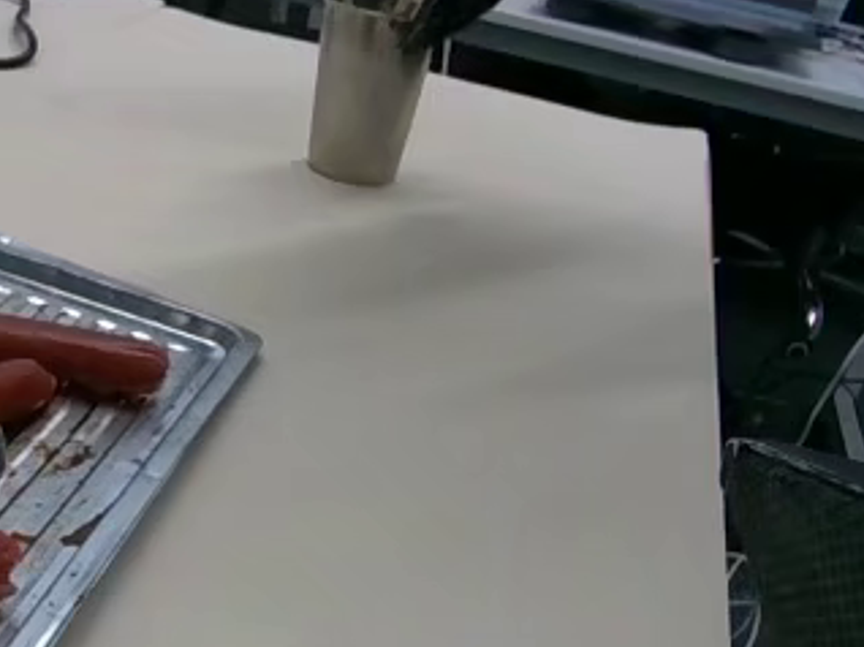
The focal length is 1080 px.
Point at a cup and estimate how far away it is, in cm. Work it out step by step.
Position in the image: (365, 80)
Edges: (315, 84), (420, 96)
Apparent span = sqrt((420 - 315)**2 + (96 - 84)**2) = 106 px
Actual span ~ 5.1 cm
Depth = focal length * actual span / apparent span = 1080 * 5.1 / 106 = 52.0 cm
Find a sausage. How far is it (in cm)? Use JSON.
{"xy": [93, 360], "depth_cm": 31.2}
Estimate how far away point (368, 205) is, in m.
0.510
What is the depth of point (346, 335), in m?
0.387
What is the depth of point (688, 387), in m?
0.404
